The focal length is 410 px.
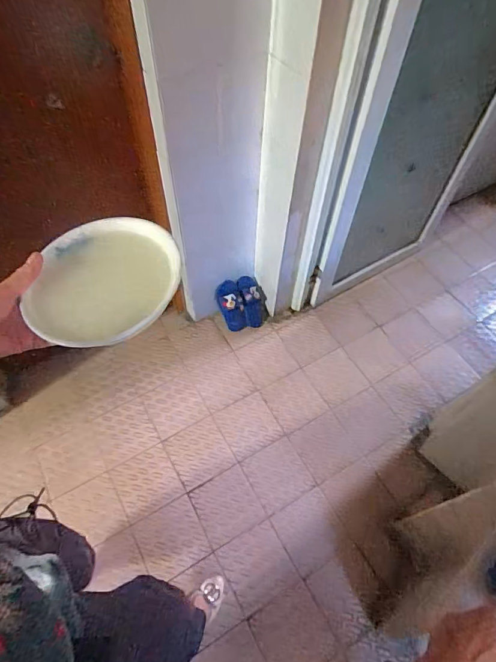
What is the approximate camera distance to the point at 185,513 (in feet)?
4.34

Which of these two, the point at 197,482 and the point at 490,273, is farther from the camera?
the point at 490,273

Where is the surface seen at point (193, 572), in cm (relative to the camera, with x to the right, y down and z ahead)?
(-16.4, 72.8, 123.4)

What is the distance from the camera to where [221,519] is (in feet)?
4.31

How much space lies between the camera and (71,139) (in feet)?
3.38

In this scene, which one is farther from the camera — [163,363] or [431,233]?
[431,233]

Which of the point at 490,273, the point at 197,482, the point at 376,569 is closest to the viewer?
the point at 376,569

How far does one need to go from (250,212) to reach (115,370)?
0.78 m

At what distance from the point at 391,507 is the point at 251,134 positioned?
1.21 meters

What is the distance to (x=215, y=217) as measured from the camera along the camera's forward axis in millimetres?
1354

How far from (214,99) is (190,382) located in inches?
37.02

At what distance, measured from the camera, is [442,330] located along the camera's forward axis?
5.511 feet

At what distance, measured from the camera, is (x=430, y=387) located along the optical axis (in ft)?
5.05

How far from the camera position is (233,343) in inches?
63.48

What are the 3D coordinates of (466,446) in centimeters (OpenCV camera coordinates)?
(73.1, 38.5, 136.8)

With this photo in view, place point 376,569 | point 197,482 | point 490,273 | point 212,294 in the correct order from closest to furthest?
point 376,569, point 197,482, point 212,294, point 490,273

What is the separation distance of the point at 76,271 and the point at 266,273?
43.69 inches

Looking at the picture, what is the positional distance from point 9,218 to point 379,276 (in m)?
1.38

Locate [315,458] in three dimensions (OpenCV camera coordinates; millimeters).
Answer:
(236, 447, 1429)

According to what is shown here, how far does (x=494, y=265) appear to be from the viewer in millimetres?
1852

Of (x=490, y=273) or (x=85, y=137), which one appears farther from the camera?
(x=490, y=273)

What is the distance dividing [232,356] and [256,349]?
9.5cm

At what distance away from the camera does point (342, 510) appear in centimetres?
132.8
